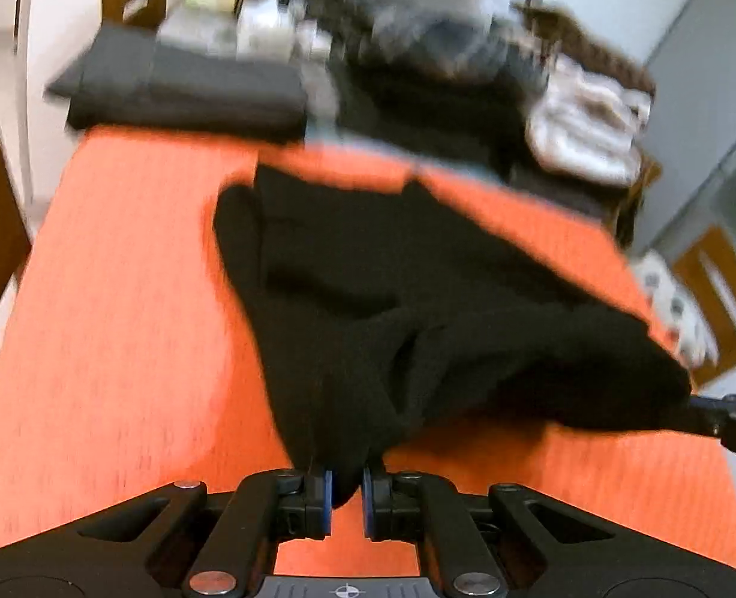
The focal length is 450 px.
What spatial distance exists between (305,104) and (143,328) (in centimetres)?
29.5

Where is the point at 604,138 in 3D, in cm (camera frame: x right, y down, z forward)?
(38.0, -26.6, 61.7)

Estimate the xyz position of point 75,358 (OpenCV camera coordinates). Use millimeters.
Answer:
(-179, 33, 230)

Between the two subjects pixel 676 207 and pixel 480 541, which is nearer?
pixel 480 541

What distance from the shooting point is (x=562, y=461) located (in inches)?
12.89

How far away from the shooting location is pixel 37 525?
0.520 ft

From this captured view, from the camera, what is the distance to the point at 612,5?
1.057m

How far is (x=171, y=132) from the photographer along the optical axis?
0.419 m

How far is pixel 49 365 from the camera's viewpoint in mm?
218

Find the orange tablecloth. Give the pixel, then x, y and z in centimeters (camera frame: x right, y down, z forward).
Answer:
(113, 348), at (-15.9, 2.8, 24.6)

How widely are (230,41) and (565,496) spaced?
82.3 centimetres

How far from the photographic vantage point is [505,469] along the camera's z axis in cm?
29.6

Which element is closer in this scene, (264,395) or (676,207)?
(264,395)

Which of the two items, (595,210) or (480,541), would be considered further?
(595,210)

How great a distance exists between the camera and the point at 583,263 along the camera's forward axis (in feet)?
1.955

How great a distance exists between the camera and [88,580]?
4.7 centimetres

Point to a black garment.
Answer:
(382, 288)

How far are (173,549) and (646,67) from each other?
183.7cm

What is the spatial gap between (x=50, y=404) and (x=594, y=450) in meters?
0.424
